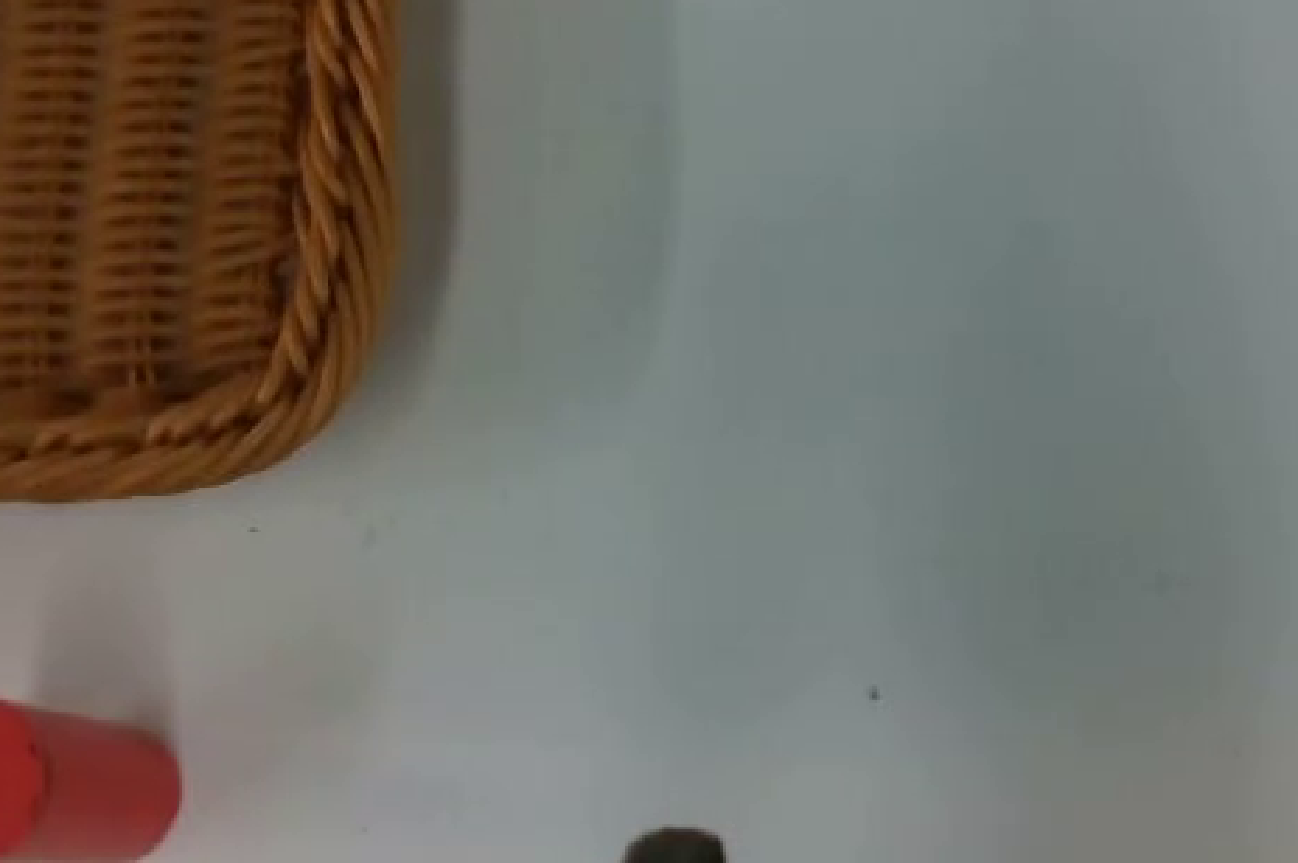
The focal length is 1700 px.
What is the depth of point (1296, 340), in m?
0.370
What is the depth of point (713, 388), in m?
0.374
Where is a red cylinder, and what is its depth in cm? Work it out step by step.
Location: (9, 780)
Edges: (44, 710), (44, 861)
Apparent size = 861 - 710 = 151 px
Real size ≈ 2.7 cm
Depth = focal length * real size / apparent size = 1700 * 2.7 / 151 = 30.4 cm
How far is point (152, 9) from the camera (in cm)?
39.1
